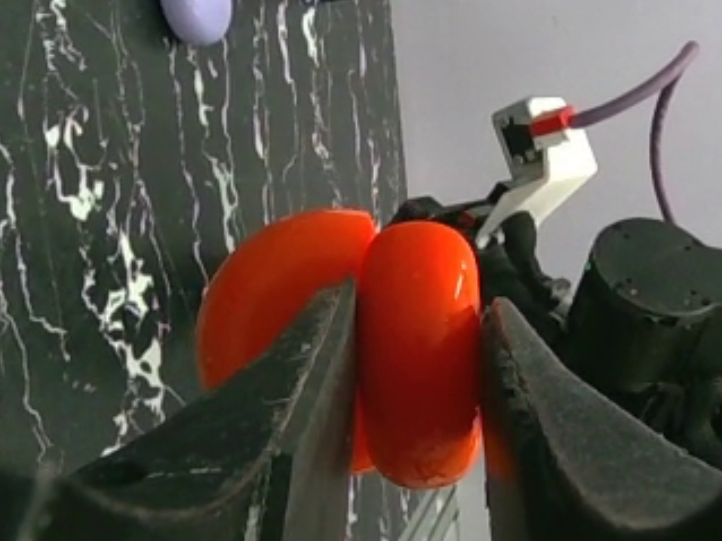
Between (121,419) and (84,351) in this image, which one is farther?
(121,419)

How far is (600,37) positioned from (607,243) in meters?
0.512

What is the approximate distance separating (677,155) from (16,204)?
25.81 inches

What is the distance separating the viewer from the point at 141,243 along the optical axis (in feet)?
1.315

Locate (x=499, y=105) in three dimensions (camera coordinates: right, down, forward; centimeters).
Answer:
(13.6, -16.3, 85.9)

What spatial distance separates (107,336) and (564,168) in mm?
219

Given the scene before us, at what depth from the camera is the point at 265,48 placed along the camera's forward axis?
543 millimetres

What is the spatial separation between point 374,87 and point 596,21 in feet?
0.757

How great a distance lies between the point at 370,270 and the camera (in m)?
0.144

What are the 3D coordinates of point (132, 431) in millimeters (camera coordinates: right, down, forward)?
(-96, 67, 388)

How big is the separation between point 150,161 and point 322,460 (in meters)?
0.329

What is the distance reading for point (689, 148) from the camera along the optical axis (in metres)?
0.812

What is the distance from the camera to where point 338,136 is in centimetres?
66.7

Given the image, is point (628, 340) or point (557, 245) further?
point (557, 245)

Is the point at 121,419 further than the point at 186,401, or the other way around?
the point at 186,401

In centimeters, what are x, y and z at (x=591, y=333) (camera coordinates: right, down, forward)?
(9.9, 2.7, 37.8)

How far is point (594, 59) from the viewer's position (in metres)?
0.825

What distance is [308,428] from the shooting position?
9.1 centimetres

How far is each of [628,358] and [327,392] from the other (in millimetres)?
292

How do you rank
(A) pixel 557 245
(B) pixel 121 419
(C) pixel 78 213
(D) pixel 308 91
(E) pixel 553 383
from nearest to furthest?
(E) pixel 553 383, (C) pixel 78 213, (B) pixel 121 419, (D) pixel 308 91, (A) pixel 557 245

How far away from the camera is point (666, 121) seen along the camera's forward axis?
2.671ft

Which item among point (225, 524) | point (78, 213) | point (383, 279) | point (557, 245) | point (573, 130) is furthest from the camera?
point (557, 245)

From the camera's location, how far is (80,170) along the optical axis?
359 mm
